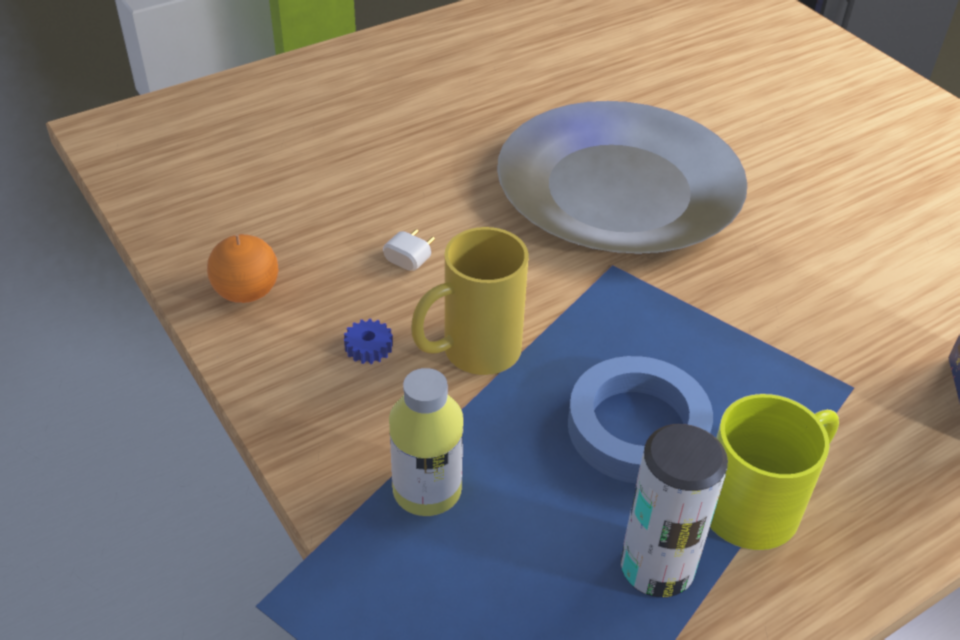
the plate at 622,177 distance from viewpoint ... 110 cm
dist the plug at 407,250 to the surface at 634,128 ... 32 cm
direct distance the plate at 622,177–the surface at 529,100 ... 17 cm
farther from lens, the plug at 407,250 or the can at 672,508 ... the plug
